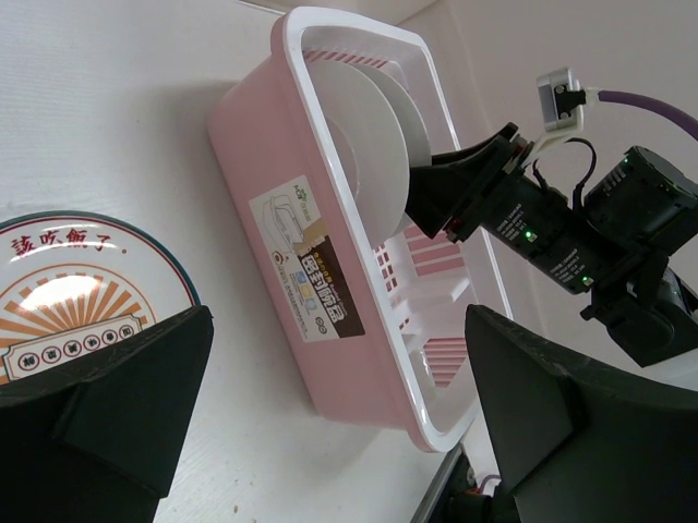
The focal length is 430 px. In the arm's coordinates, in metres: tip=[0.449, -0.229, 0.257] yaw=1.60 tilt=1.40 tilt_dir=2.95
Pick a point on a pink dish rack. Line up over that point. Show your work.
Pink dish rack: at (398, 375)
Spot straight below the gripper: (67, 376)
Offset right in the picture ~ 0.198 m
Offset up in the picture ~ 0.011 m
Picture right, in the arm's axes = (cos(yaw), sin(yaw)) = (cos(1.60), sin(1.60)) = (-0.029, 1.000)
Picture up, in the arm's axes = (-sin(yaw), cos(yaw)) = (-1.000, -0.029)
Move = offset right * picture right + offset up * picture up = 0.198 * (-0.029, 1.000) + 0.011 * (-1.000, -0.029) = (-0.017, 0.198) m
Target = tip + move = (0.449, -0.229) + (-0.017, 0.198) = (0.432, -0.031) m
Distance to move = sqrt((-0.017)**2 + 0.198**2) = 0.199 m
Lined up to begin with (within 0.02 m)? 0.199 >= 0.02, so no
